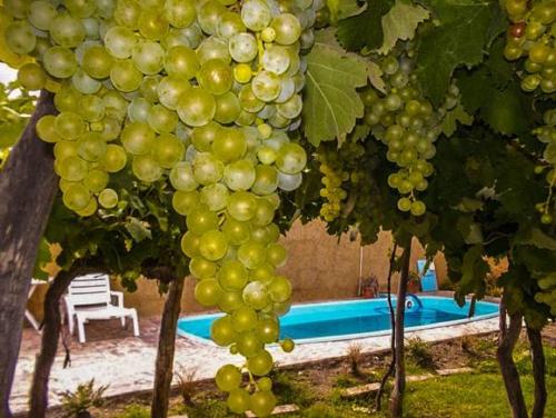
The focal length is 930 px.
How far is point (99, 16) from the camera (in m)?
1.026
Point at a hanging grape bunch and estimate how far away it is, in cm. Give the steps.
Position in the image: (404, 130)
Endpoints: (390, 55), (418, 215)
Size in the image = sqrt((418 - 390)^2 + (215 - 55)^2) = 162 px
Real size: about 22.0 cm
Depth = focal length * real size / size in the image = 930 * 22.0 / 162 = 126.3 cm
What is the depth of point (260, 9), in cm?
100.0
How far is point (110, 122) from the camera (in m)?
1.030
